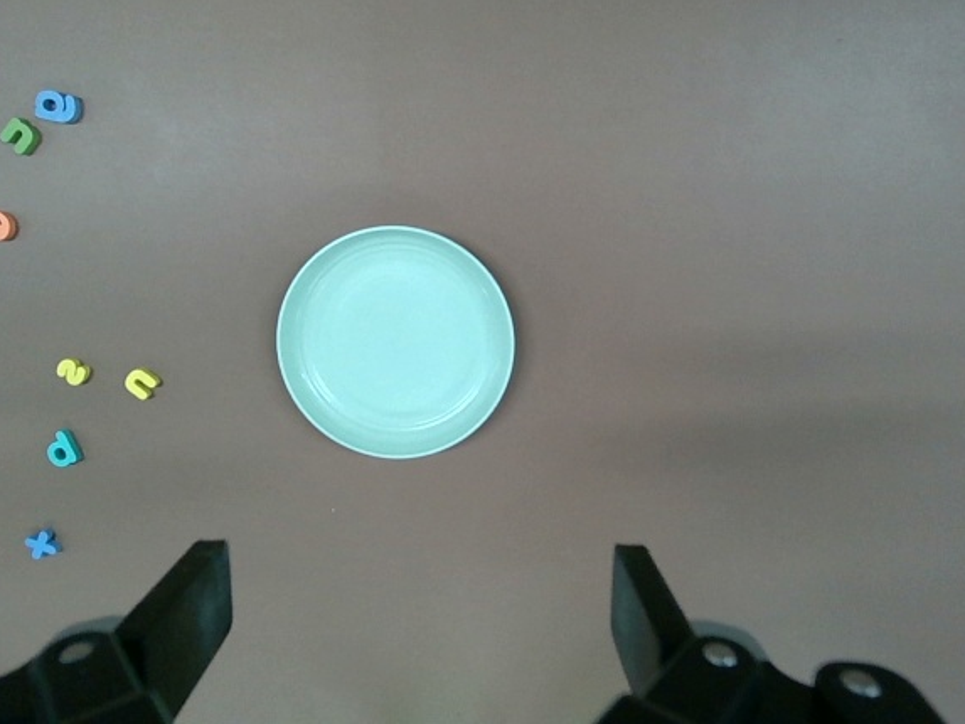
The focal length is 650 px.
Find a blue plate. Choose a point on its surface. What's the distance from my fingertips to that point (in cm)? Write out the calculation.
Where the fingertips would meet: at (427, 559), depth ≈ 16.4 cm
Blue plate: at (393, 332), depth ≈ 56.4 cm
Ahead = object depth − fingertip depth = 56.4 − 16.4 = 40.0 cm
Right of the fingertips ≈ -5.6 cm
Down from the fingertips ≈ -5.1 cm
Distance = √(ahead² + right² + down²) = √(40.0² + (-5.6)² + (-5.1)²) = 40.7 cm
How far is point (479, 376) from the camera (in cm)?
56.3
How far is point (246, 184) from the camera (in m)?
0.551
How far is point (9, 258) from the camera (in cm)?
56.8
